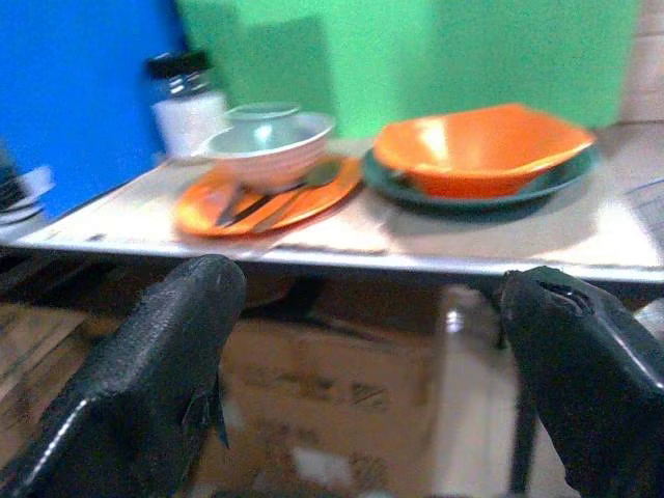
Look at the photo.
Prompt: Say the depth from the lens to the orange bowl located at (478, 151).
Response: 44.2 centimetres

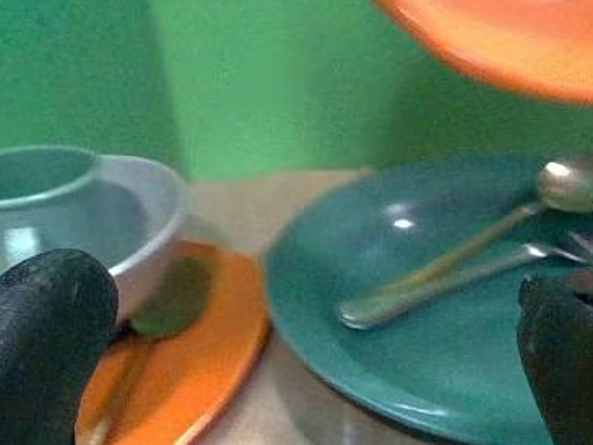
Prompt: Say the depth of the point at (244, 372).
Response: 28.2 centimetres

